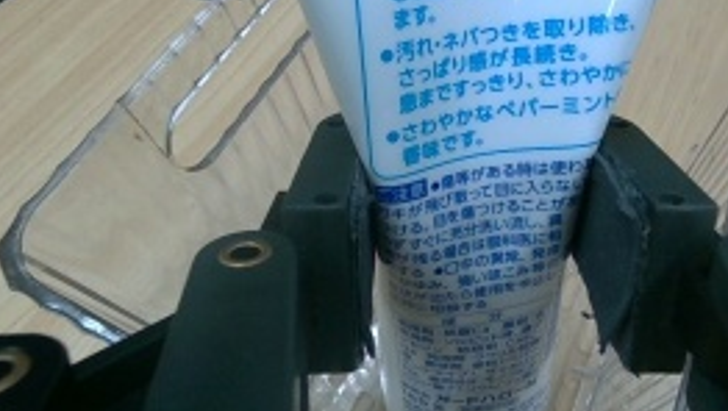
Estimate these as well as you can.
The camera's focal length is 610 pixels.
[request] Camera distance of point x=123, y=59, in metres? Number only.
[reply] 0.266
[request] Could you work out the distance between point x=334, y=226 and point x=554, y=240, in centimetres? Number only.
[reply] 3.6
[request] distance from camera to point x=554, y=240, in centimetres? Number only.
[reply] 9.2
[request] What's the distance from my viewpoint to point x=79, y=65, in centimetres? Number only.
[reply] 26.8
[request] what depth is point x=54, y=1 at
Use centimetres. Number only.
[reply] 29.3
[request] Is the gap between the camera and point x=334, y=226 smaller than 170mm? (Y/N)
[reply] Y
